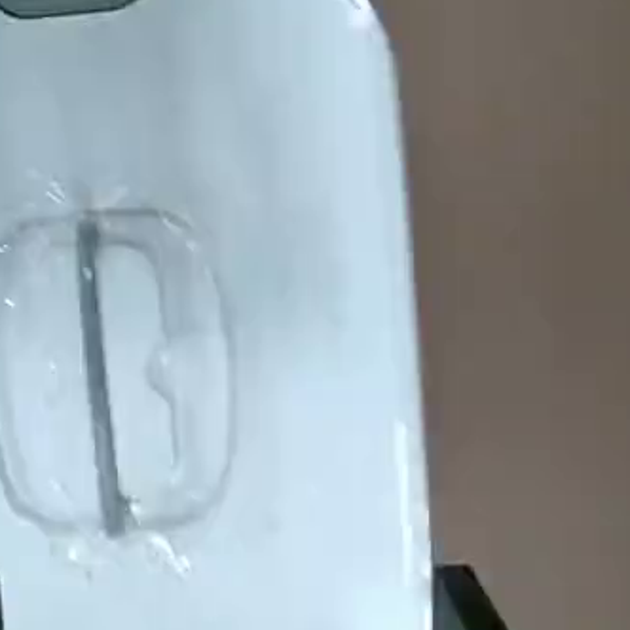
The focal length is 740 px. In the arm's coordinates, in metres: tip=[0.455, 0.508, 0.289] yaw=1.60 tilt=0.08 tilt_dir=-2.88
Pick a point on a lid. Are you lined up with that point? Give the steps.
Lid: pixel (107, 283)
Spot straight below the gripper: (248, 452)
Gap right in the image ≈ -0.050 m
Gap up in the image ≈ 0.062 m
Image right, in the arm's axes = (cos(yaw), sin(yaw)) = (cos(1.60), sin(1.60)) = (-0.029, 1.000)
Image up, in the arm's axes = (-sin(yaw), cos(yaw)) = (-1.000, -0.029)
Move = gap right × image right + gap up × image up = -0.050 × (-0.029, 1.000) + 0.062 × (-1.000, -0.029) = (-0.061, -0.052) m
Goal = tip + move = (0.455, 0.508) + (-0.061, -0.052) = (0.394, 0.456) m
Length of the move = √((-0.061)² + (-0.052)²) = 0.080 m
Lined up (within 0.02 m)? 0.080 ≥ 0.02, so no
